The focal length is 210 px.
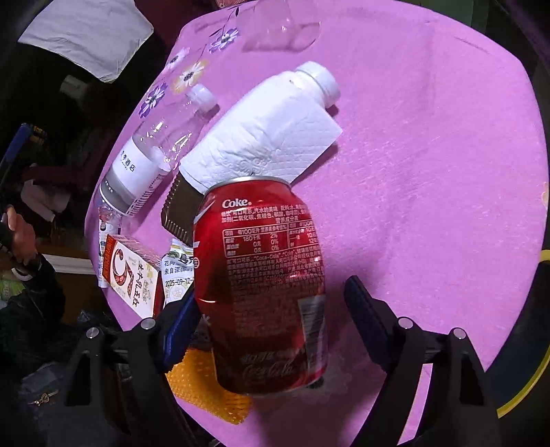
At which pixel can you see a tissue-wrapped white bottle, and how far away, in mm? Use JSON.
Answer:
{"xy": [271, 134], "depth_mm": 119}

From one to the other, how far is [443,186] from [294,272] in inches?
4.45

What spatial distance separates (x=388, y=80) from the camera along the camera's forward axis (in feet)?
0.410

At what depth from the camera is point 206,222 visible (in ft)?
0.307

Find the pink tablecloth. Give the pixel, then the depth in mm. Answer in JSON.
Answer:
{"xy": [429, 171], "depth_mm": 109}

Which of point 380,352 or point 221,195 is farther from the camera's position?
point 221,195

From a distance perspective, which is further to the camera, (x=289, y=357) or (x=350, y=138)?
(x=350, y=138)

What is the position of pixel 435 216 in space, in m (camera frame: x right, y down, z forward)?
(0.102, -0.007, 0.105)

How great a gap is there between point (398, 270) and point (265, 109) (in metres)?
0.124

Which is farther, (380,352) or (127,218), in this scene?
(127,218)

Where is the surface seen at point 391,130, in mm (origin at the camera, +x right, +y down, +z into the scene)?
(83, -68, 122)

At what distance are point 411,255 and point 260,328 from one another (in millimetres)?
97

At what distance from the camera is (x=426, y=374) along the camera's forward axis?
8.8 centimetres

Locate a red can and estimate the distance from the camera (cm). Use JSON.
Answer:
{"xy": [264, 281], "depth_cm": 8.7}

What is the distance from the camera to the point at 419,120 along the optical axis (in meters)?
0.114

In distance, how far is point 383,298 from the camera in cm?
11.1

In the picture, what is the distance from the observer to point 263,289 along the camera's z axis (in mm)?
86

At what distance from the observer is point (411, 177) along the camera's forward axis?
0.373 feet

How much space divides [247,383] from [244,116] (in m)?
0.142

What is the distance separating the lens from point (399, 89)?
12.1cm
